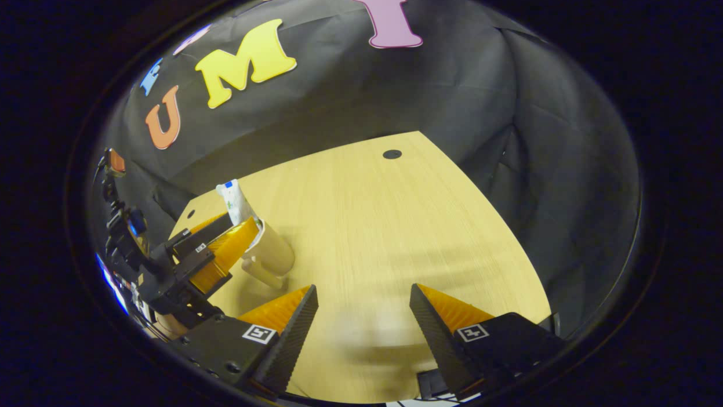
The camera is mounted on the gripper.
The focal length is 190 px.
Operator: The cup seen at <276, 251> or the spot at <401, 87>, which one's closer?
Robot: The cup seen at <276, 251>
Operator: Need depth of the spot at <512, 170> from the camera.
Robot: 58.2 centimetres
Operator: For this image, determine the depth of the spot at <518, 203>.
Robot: 60.4 centimetres
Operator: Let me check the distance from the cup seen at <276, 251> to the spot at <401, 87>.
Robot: 61.2 centimetres
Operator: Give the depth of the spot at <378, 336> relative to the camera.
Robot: 19.7 centimetres
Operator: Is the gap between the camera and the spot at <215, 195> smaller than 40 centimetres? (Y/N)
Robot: N
